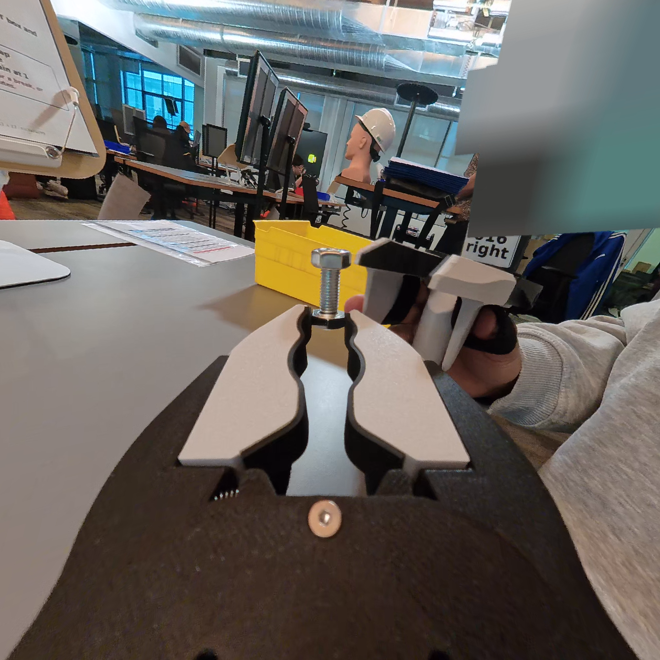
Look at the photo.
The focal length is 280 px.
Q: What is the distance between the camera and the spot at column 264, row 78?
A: 96.1cm.
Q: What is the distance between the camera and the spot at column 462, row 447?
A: 6.6cm.
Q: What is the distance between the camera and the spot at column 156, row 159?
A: 301.9cm.
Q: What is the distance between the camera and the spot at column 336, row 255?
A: 12.6cm.
